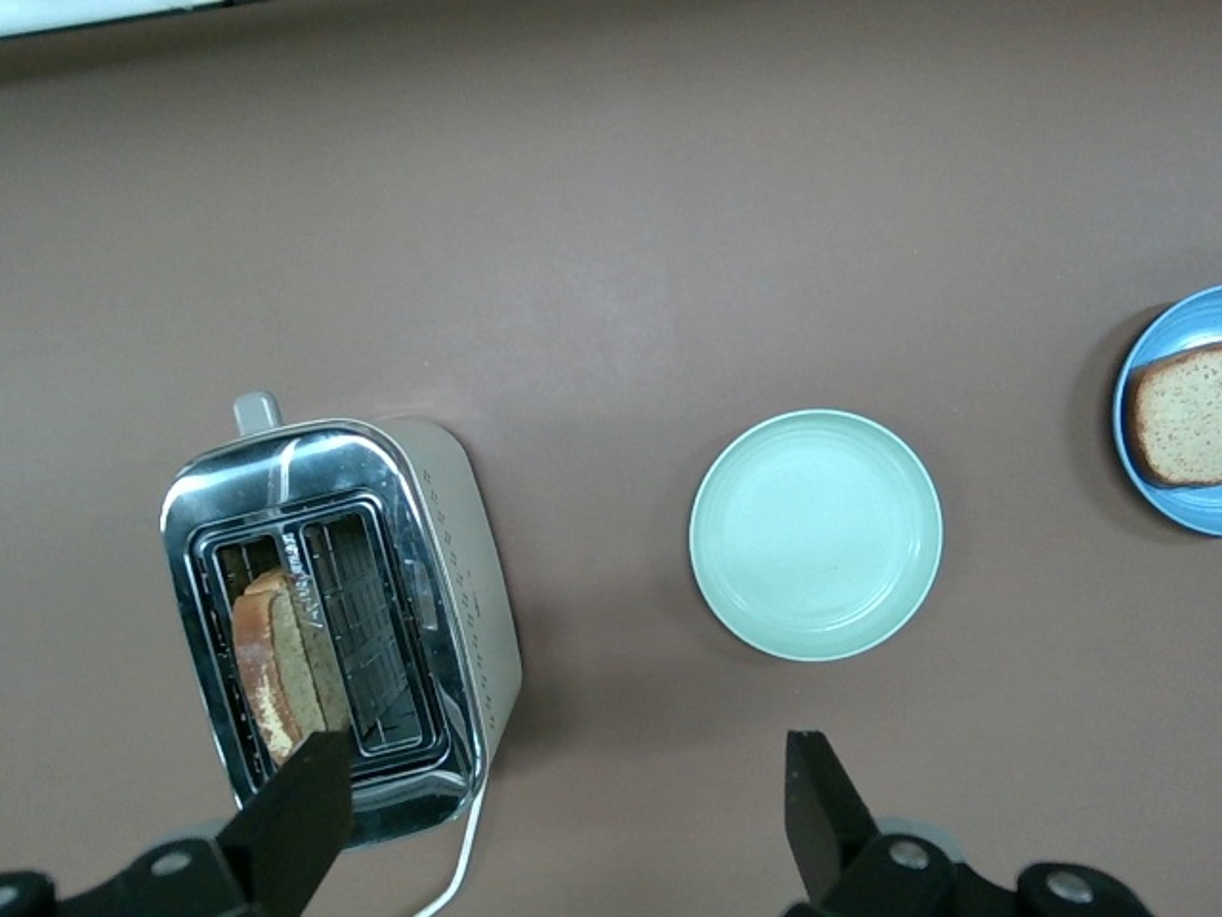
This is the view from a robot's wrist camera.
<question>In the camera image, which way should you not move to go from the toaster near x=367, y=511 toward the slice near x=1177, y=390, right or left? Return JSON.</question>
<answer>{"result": "left"}</answer>
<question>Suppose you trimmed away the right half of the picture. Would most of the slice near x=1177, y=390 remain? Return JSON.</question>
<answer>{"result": "no"}</answer>
